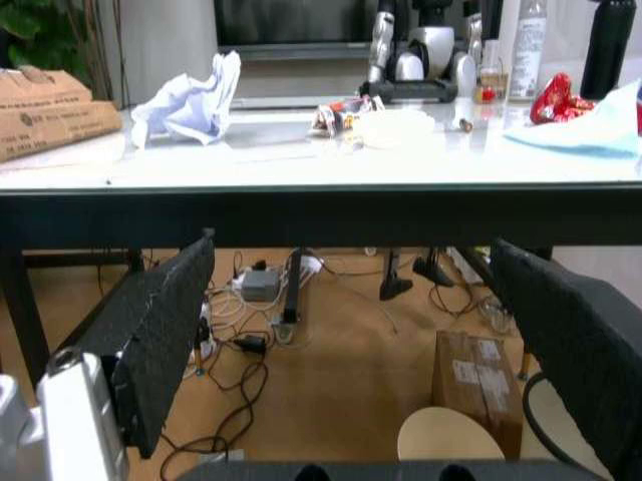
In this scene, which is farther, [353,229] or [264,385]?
[264,385]

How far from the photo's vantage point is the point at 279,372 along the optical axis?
50.63 inches

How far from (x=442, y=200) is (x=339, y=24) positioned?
2.290 meters

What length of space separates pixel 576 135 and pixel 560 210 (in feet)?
0.348

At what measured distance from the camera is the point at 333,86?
8.143 ft

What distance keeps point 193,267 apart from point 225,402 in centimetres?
118.7

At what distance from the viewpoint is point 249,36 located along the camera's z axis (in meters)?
2.293

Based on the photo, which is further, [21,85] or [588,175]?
[21,85]

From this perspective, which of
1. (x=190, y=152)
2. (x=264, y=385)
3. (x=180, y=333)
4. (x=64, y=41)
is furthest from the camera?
(x=64, y=41)

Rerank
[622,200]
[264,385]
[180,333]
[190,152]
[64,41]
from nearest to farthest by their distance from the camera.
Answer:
[180,333], [622,200], [190,152], [264,385], [64,41]

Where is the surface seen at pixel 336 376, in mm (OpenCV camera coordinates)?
(65, 392, 1264)

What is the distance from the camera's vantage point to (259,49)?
2303 millimetres

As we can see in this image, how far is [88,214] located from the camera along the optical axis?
277 mm

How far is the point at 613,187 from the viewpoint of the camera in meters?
0.248

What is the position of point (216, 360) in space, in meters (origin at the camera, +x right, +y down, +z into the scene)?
(-0.430, 0.366, 1.336)

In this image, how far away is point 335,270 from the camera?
6.296ft

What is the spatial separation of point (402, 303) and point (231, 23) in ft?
6.071

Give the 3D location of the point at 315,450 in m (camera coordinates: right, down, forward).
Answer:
(-0.014, 0.491, 1.014)

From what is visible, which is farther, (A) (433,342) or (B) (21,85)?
(A) (433,342)

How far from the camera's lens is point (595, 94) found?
77.6 cm

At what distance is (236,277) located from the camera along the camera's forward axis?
179.7cm

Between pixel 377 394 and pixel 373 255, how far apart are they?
937 mm

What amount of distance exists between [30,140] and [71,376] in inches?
17.04
